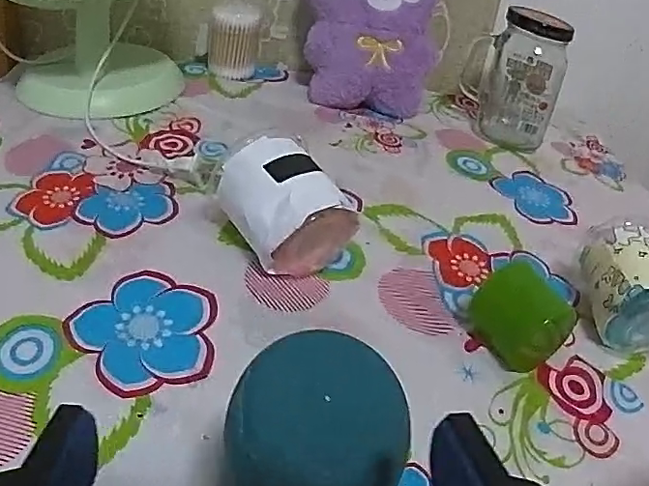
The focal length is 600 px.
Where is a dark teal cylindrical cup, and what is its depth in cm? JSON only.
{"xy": [314, 442], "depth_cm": 15.2}
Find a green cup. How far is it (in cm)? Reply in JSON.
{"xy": [519, 316], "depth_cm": 30.8}
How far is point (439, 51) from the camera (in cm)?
66.1
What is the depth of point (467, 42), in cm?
65.4
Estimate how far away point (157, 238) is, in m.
0.392
